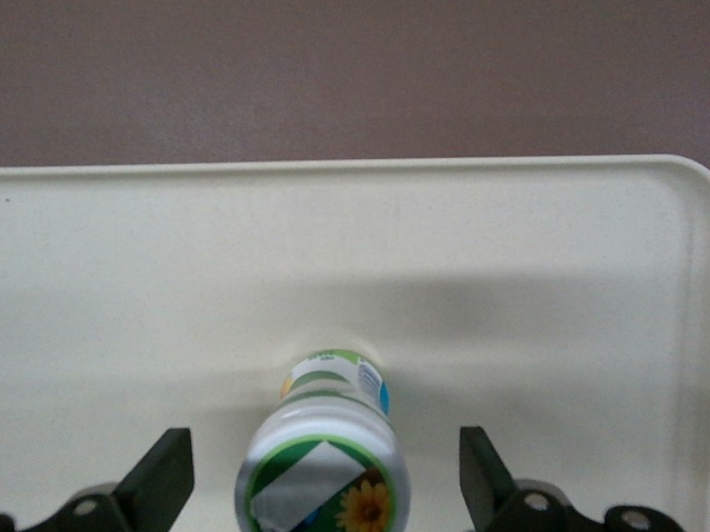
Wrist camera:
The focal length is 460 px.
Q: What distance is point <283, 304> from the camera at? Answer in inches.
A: approx. 8.5 in
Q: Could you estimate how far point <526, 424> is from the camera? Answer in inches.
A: approx. 8.7 in
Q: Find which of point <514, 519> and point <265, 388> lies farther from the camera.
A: point <265, 388>
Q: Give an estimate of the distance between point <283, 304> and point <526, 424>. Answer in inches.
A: approx. 5.2 in
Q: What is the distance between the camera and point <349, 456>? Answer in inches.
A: approx. 5.4 in
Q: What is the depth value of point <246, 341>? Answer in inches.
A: approx. 8.6 in
